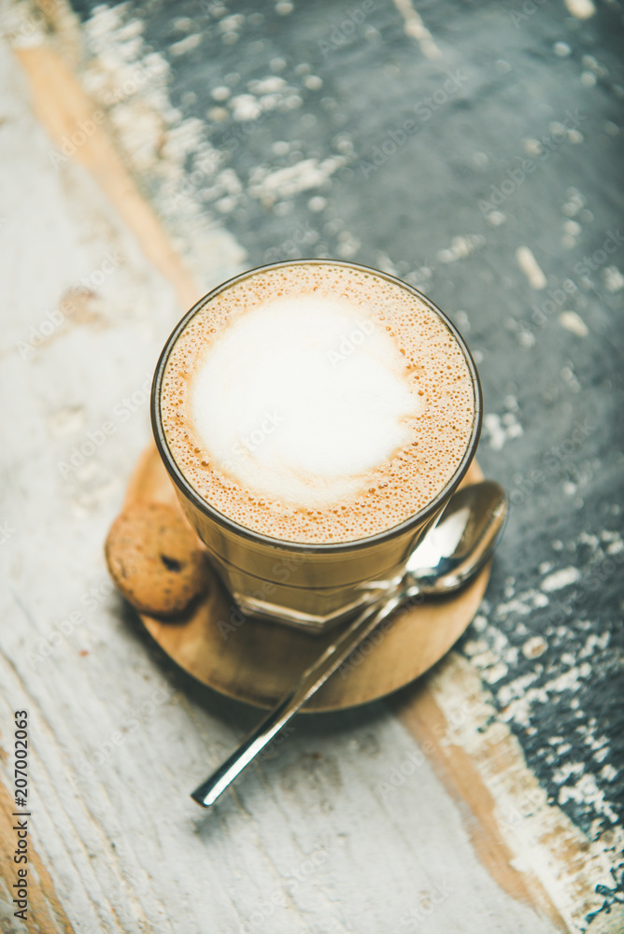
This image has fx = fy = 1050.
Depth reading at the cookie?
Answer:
0.328 m
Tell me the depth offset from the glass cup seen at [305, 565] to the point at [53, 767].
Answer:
0.046 m
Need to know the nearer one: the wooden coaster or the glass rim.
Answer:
the glass rim
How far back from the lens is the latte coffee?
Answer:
0.288 m
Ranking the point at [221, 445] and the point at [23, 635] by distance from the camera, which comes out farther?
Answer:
the point at [23, 635]
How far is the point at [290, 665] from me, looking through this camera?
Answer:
0.323 m
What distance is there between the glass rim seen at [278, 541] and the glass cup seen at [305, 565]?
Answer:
0.017 m
